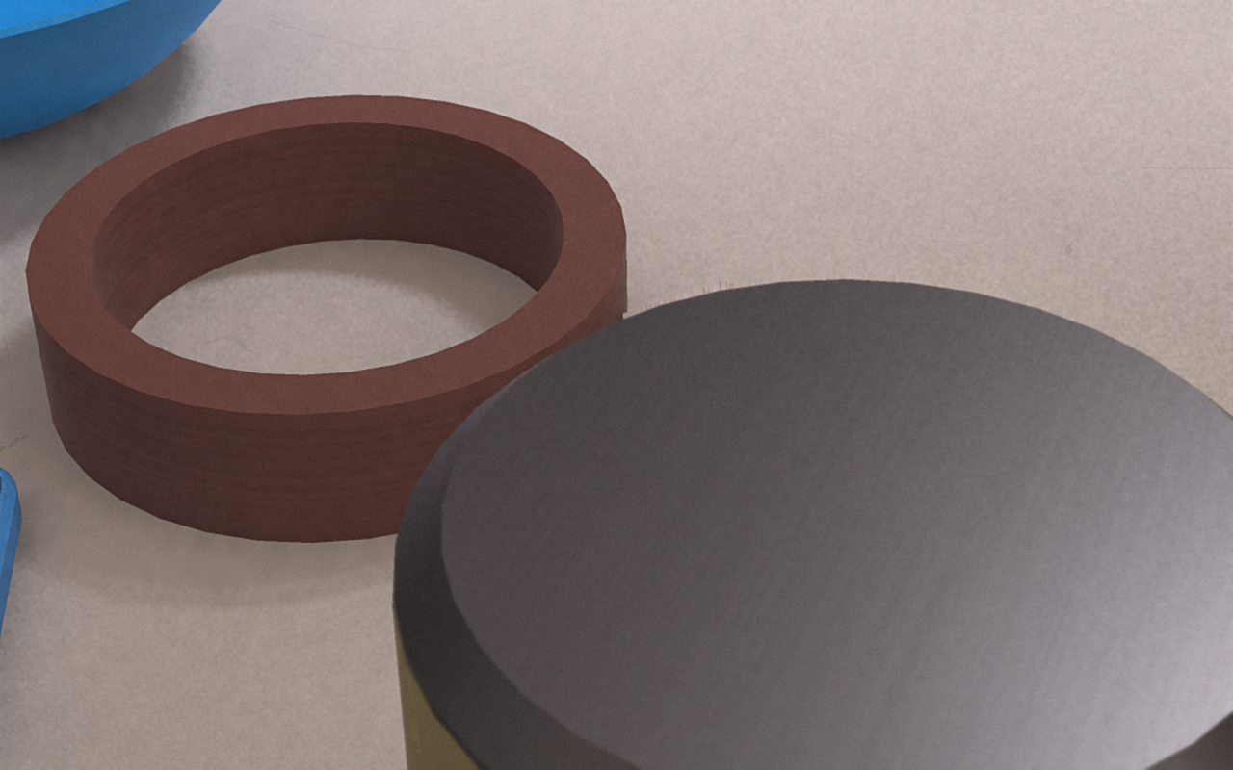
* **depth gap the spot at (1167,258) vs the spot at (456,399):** 6.9 centimeters
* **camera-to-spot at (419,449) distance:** 34.8 centimeters
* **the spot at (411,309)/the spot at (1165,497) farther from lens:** the spot at (411,309)
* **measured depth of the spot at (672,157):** 44.6 centimeters
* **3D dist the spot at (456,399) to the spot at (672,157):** 11.5 centimeters
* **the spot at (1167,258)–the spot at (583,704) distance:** 27.2 centimeters
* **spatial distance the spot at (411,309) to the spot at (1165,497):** 23.6 centimeters
